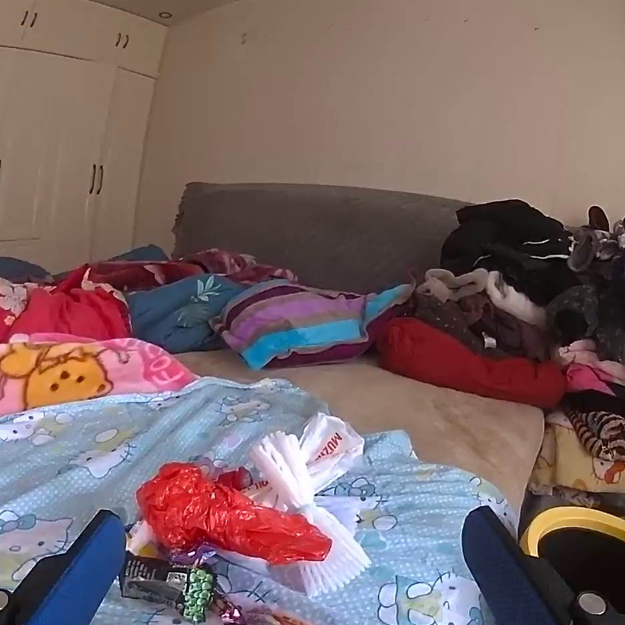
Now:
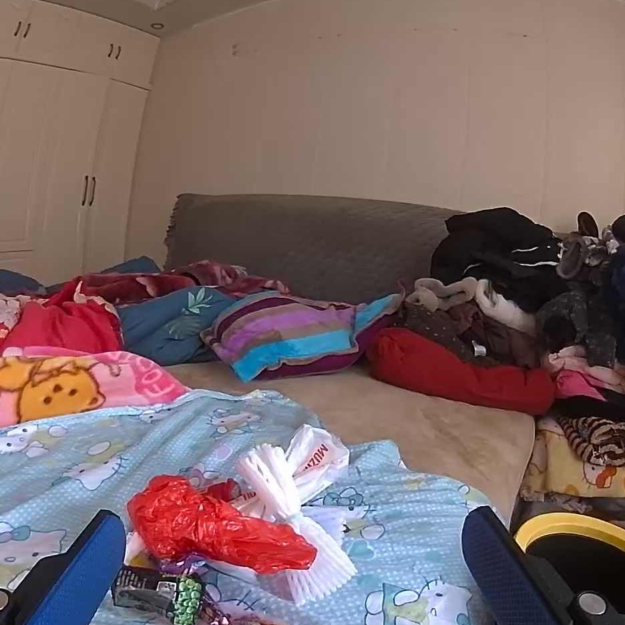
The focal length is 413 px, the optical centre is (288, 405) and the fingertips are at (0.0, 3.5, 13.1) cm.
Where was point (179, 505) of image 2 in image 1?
[190, 493]
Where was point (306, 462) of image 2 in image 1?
[320, 450]
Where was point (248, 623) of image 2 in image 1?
[259, 615]
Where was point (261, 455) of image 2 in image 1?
[275, 442]
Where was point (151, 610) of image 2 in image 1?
[160, 602]
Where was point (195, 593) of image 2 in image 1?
[207, 585]
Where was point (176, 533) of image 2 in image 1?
[187, 523]
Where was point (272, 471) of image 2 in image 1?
[286, 459]
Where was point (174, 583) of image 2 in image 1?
[185, 574]
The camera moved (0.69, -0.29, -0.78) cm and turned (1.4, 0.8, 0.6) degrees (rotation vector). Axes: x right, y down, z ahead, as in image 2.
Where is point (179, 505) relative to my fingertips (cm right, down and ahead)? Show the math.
Match in image 1: (190, 493)
Lens distortion: small
Without the rotation = (190, 493) rotated by (-1.4, -0.8, -0.6) degrees = (184, 505)
Shift in x = 184 - 179 = 5 px, too small to triangulate
Depth by eye: about 29.3 cm
Right of the camera: about -8.1 cm
Down from the camera: about 7.4 cm
From the fingertips = (right, down, depth) - fingertips = (-8.1, 7.4, 29.3) - (0.0, 3.5, 13.1) = (-8.1, 3.9, 16.2) cm
Would closing now pinch that exact spot? no
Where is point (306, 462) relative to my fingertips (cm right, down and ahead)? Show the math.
Match in image 1: (320, 450)
Lens distortion: small
Without the rotation = (320, 450) rotated by (-1.4, -0.8, -0.6) degrees = (315, 460)
Shift in x = 315 - 306 = 9 px, too small to triangulate
Depth by eye: about 39.1 cm
Right of the camera = (x - centre x) * depth / focal length = (306 - 288) * 39.1 / 413 = 1.7 cm
Down from the camera = (y - centre y) * depth / focal length = (462 - 405) * 39.1 / 413 = 5.4 cm
From the fingertips = (right, down, depth) - fingertips = (1.7, 5.4, 39.1) - (0.0, 3.5, 13.1) = (1.7, 1.9, 26.0) cm
Would closing now pinch that exact spot? no
